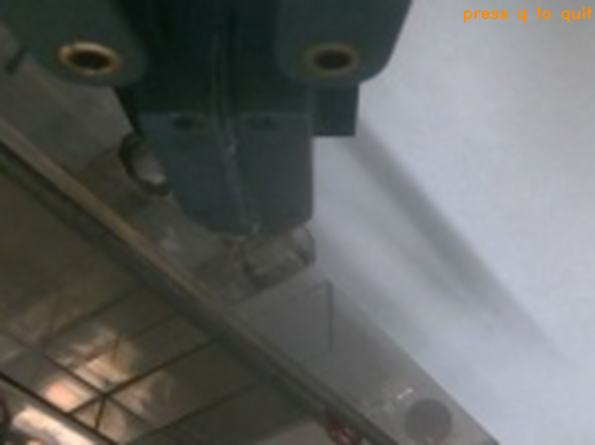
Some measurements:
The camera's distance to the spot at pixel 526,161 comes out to 169mm.
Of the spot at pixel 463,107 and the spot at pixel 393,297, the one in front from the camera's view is the spot at pixel 463,107.
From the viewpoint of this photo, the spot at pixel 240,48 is 79mm away.
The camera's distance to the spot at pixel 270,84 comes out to 78mm.
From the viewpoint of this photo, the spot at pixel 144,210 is 94mm away.
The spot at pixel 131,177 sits 94mm from the camera.
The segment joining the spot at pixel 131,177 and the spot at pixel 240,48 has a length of 26mm.
